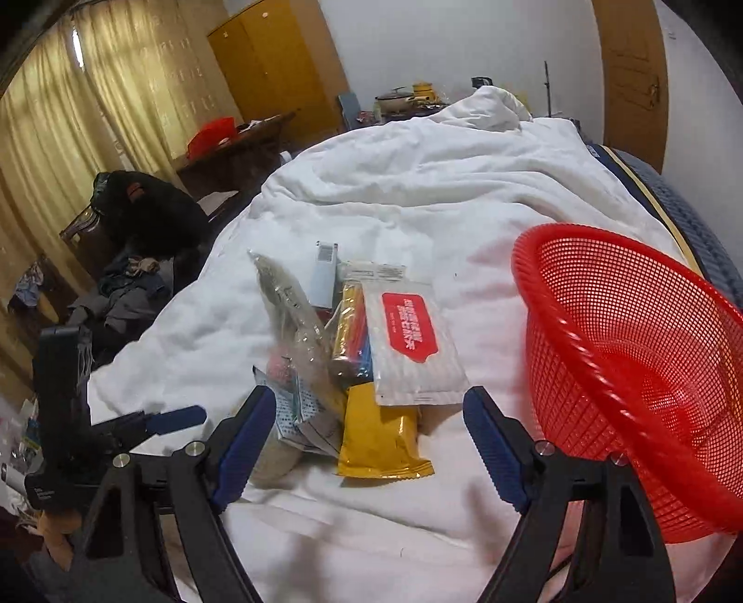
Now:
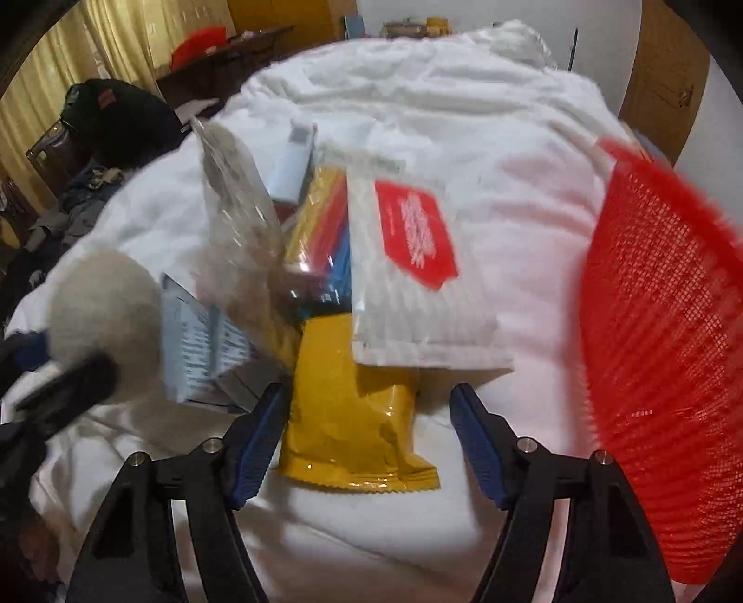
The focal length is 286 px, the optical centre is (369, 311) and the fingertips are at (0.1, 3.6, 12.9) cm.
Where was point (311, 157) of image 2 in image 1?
[336, 269]
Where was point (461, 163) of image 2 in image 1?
[445, 259]
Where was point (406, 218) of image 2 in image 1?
[403, 319]
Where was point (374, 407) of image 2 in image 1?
[391, 429]
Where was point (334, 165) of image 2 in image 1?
[354, 283]
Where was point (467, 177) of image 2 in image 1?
[449, 272]
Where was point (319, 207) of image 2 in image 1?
[349, 318]
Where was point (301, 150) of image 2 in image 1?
[328, 265]
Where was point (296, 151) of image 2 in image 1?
[325, 266]
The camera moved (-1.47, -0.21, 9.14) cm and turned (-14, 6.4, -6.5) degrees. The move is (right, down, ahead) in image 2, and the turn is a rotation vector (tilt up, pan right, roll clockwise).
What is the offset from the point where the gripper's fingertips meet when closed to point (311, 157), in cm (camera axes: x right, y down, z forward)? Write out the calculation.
Same point in image 1: (336, 269)
Lens distortion: too large to triangulate
Depth by eye ≈ 21.6 cm
Right of the camera ≈ -5.0 cm
Down from the camera ≈ -13.3 cm
Offset = (right, down, depth) - fingertips = (-5.0, -13.3, 21.6) - (0.1, 3.6, 12.9) = (-5.1, -16.9, 8.7) cm
Between the fingers? no
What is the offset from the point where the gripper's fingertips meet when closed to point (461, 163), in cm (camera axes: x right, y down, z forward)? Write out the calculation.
Same point in image 1: (445, 259)
Lens distortion: too large to triangulate
Depth by eye ≈ 19.5 cm
Right of the camera ≈ 7.3 cm
Down from the camera ≈ -11.7 cm
Offset = (right, down, depth) - fingertips = (7.3, -11.7, 19.5) - (0.1, 3.6, 12.9) = (7.2, -15.3, 6.6) cm
Between the fingers? no
